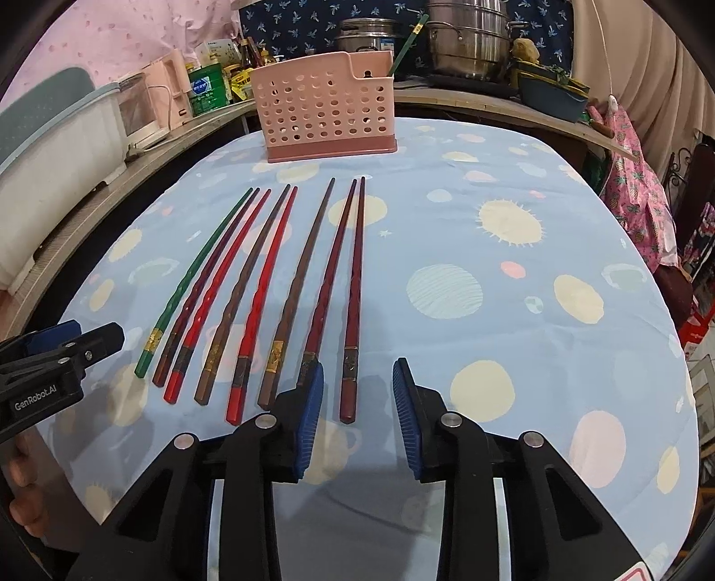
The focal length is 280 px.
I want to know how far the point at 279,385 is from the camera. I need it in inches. It's about 5.5 in away.
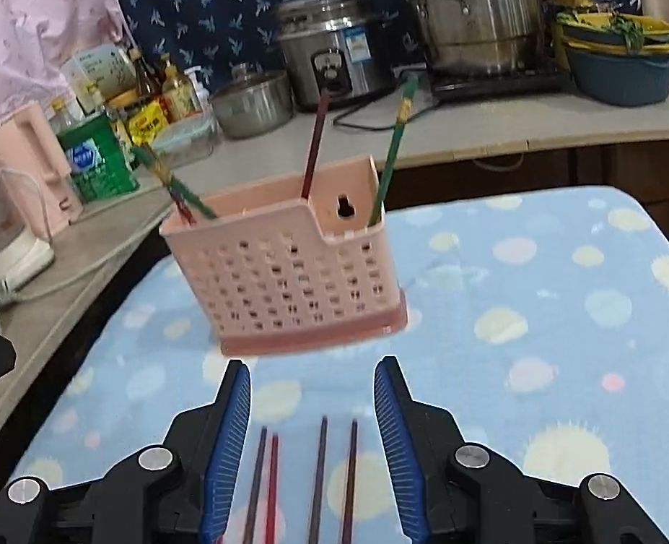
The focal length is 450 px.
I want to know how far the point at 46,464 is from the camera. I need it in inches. It's about 13.9 in away.
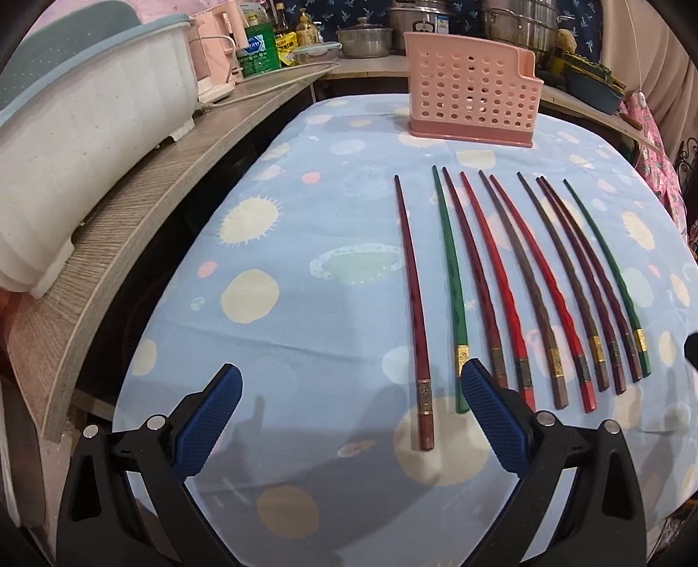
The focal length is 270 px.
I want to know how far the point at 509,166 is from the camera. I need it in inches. It's about 10.1 in away.
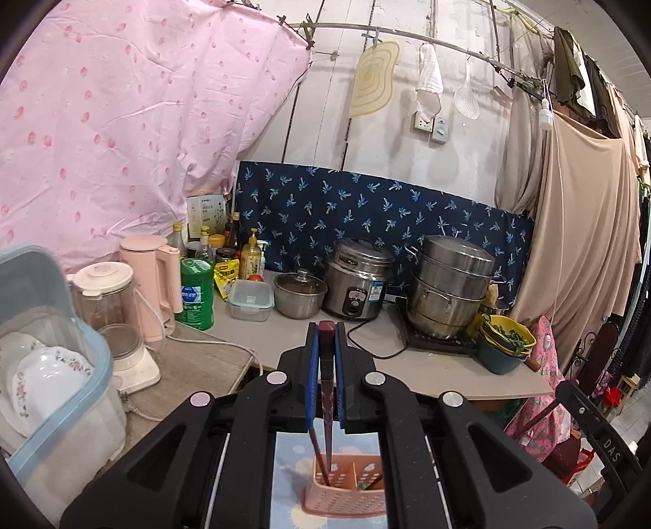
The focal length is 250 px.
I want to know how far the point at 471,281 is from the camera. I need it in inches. It's about 27.3 in away.
